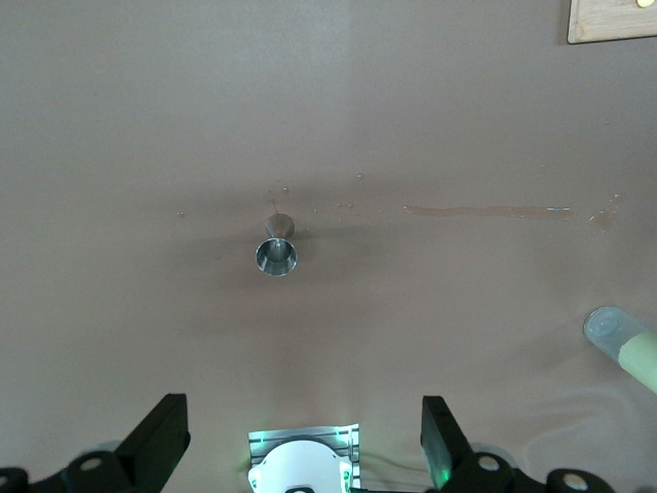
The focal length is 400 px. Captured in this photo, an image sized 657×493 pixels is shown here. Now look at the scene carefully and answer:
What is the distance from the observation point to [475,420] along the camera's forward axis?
2.414ft

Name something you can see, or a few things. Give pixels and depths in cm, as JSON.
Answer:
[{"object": "metal jigger", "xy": [276, 256], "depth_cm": 48.0}]

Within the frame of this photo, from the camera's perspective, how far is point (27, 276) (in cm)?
56.5

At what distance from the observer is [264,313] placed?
2.034ft

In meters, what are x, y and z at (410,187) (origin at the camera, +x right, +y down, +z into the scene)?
(0.111, -0.091, 0.567)

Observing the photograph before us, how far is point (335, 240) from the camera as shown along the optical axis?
0.59 meters

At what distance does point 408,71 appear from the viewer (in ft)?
1.68

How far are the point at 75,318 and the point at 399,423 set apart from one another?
0.57 meters

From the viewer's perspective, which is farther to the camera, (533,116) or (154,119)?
(533,116)

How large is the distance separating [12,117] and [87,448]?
54.6 centimetres

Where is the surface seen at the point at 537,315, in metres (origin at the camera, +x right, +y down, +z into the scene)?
(0.345, 0.109, 0.664)

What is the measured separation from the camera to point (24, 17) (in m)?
0.46

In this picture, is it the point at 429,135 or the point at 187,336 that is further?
the point at 187,336

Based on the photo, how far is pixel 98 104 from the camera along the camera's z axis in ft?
1.62

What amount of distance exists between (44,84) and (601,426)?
1070mm

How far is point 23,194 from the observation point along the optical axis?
1.721 ft

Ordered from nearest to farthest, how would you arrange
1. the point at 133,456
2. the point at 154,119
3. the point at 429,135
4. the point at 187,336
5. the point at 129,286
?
1. the point at 133,456
2. the point at 154,119
3. the point at 429,135
4. the point at 129,286
5. the point at 187,336

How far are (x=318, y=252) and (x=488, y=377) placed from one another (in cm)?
38.7
